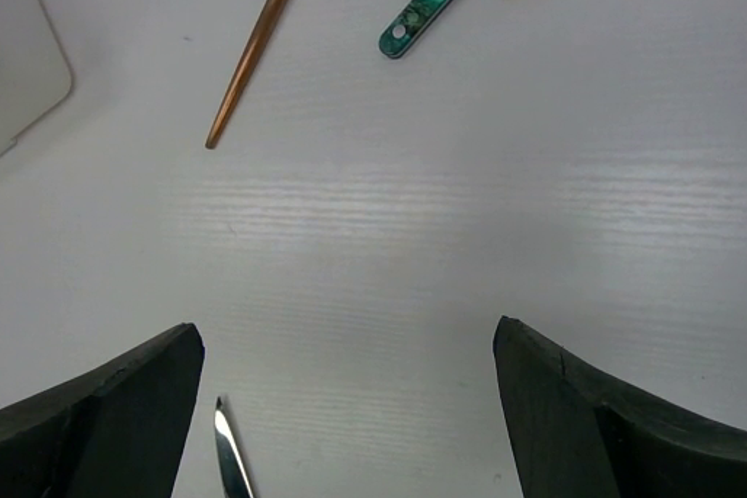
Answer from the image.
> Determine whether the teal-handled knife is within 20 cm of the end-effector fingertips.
yep
